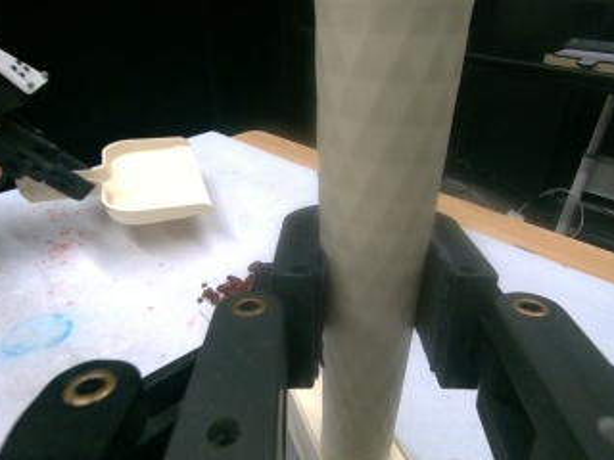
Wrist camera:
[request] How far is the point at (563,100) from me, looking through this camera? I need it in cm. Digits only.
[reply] 147.8
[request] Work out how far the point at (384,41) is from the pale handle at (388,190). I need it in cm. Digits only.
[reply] 2.4
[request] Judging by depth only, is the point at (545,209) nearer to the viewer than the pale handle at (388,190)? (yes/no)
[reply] No.
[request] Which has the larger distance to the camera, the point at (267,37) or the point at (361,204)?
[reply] point at (267,37)
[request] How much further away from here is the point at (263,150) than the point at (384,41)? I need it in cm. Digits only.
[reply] 65.8
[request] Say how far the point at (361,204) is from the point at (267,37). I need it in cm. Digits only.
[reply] 166.4
